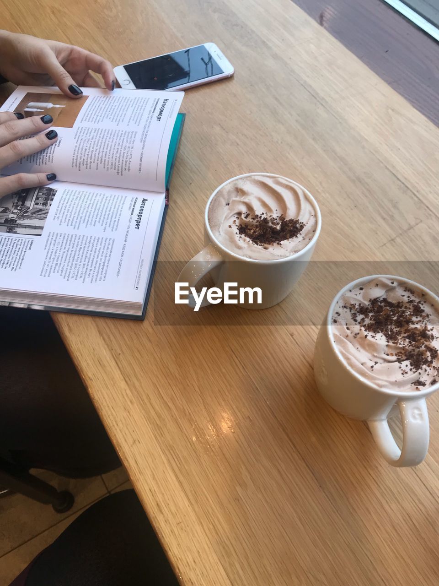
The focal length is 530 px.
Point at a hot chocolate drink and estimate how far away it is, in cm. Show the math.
Location: (263, 217)
Opposite edges: (208, 213), (317, 222)
Span in the image = √((317 - 208)² + (222 - 213)²) = 109 px
Real span ≈ 9.1 cm
Distance = focal length · real span / span in the image = 530 · 9.1 / 109 = 44.2 cm
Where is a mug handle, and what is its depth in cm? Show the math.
Location: (409, 434)
Opposite edges: (391, 464), (420, 398)
Span in the image = √((420 - 391)² + (464 - 398)²) = 72 px
Real span ≈ 4.9 cm
Distance = focal length · real span / span in the image = 530 · 4.9 / 72 = 36.1 cm
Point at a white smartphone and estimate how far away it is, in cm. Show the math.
Location: (176, 69)
Opposite edges: (116, 78), (227, 62)
Span in the image = √((227 - 116)² + (78 - 62)²) = 112 px
Real span ≈ 13.5 cm
Distance = focal length · real span / span in the image = 530 · 13.5 / 112 = 63.9 cm
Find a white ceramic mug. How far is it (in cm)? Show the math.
Location: (249, 268)
Opposite edges: (180, 272), (311, 253)
Span in the image = √((311 - 180)² + (272 - 253)²) = 132 px
Real span ≈ 10.6 cm
Distance = focal length · real span / span in the image = 530 · 10.6 / 132 = 42.6 cm
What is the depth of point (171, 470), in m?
0.42
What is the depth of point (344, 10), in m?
0.89
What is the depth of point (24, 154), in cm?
54.3
